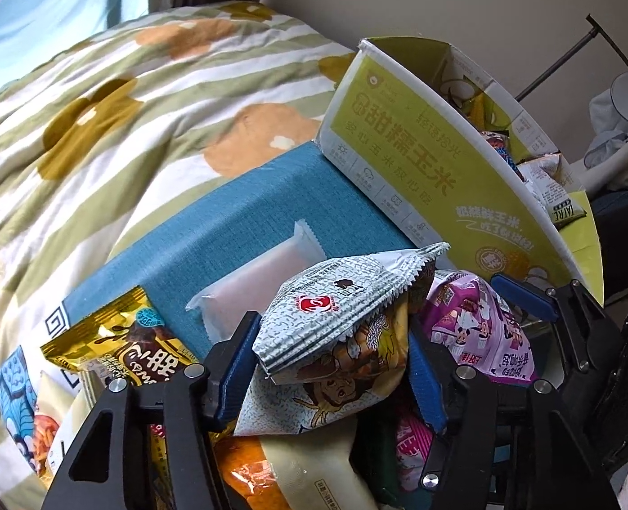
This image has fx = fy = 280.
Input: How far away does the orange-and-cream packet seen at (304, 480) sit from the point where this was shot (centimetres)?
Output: 11.0 cm
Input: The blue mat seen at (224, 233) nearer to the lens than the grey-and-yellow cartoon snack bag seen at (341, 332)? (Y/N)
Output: N
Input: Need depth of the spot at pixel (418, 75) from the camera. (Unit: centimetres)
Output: 28.7 cm
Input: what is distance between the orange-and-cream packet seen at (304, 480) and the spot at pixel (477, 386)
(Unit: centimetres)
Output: 10.8 cm
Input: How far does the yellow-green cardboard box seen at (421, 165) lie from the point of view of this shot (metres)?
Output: 0.194 m
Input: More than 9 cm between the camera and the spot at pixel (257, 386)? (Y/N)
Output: Y
